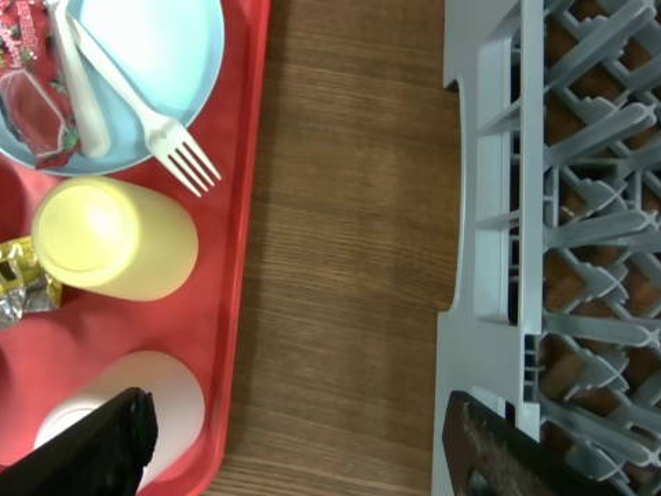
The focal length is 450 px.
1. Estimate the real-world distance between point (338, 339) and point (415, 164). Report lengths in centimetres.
12.9
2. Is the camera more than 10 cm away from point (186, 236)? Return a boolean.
True
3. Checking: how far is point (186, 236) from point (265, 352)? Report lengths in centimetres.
9.2
